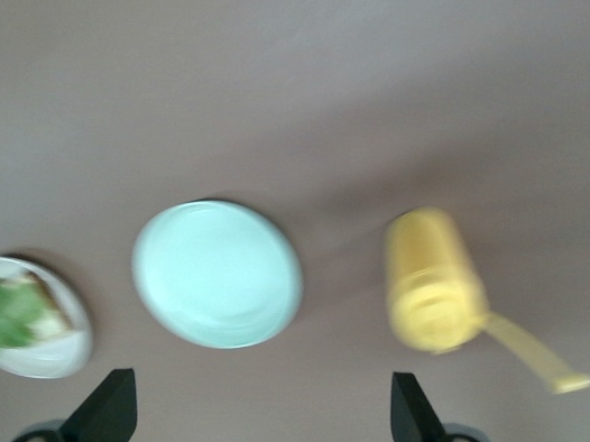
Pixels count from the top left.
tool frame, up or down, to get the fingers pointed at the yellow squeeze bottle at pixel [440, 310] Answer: down
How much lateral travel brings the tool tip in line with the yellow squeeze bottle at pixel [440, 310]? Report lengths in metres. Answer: right by 0.121 metres
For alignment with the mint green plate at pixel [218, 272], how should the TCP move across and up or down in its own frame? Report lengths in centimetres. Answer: left by 8.4 centimetres, then down by 4.5 centimetres
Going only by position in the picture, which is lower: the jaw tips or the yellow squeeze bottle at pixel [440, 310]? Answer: the jaw tips
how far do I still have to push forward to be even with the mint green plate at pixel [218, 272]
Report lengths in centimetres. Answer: roughly 37.6 centimetres
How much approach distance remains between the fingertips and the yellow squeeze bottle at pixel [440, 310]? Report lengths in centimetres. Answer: roughly 16.1 centimetres
